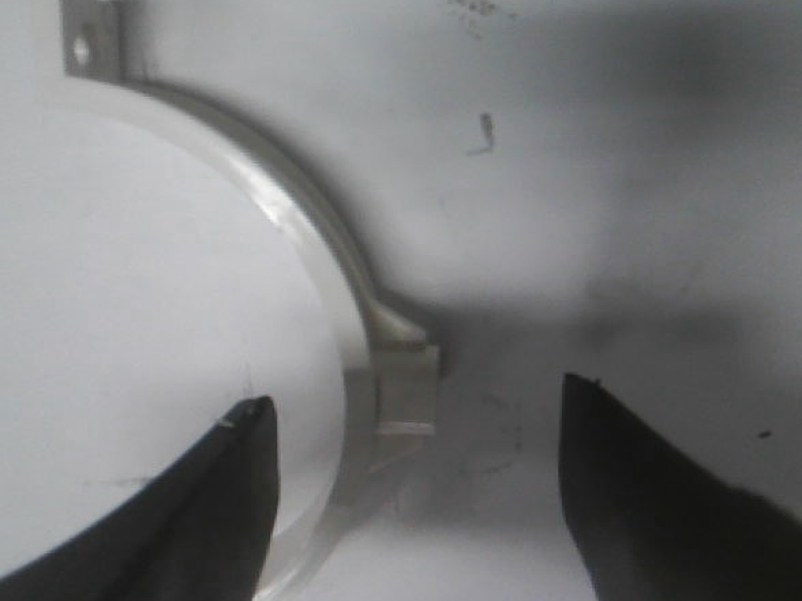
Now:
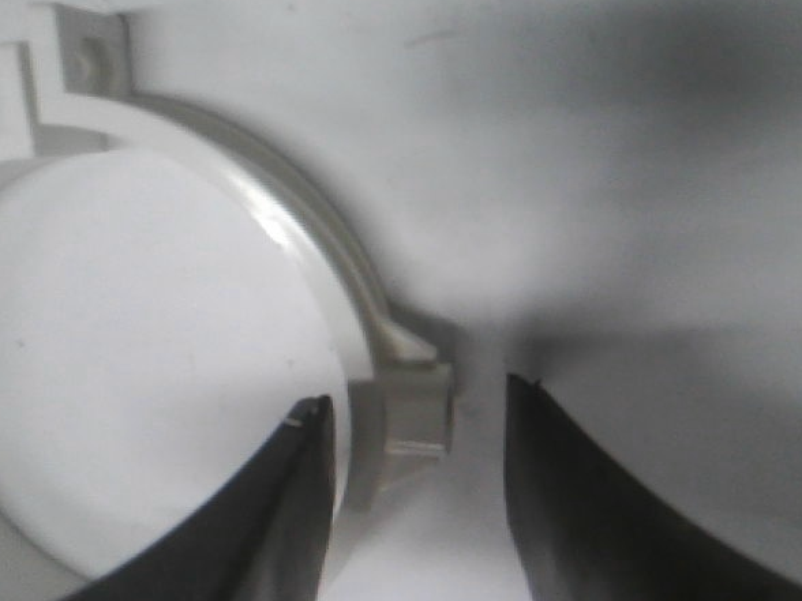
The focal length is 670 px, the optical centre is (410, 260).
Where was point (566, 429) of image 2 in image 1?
on the gripper
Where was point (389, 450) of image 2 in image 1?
moved
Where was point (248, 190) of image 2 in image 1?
moved
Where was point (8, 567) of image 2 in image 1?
out of view
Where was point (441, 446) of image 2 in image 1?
moved
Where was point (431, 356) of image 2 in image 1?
moved
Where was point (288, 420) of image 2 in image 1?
on the gripper
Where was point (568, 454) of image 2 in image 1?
on the gripper
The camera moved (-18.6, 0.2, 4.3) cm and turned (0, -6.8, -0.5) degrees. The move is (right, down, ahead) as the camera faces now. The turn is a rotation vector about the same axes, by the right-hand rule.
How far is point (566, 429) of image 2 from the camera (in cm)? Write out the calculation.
Same point in image 1: it moves with the camera, so can't triangulate
Estimated depth ≈ 9.6 cm
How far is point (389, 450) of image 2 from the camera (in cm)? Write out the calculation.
Same point in image 1: it moved, so can't triangulate
Estimated depth ≈ 13.4 cm
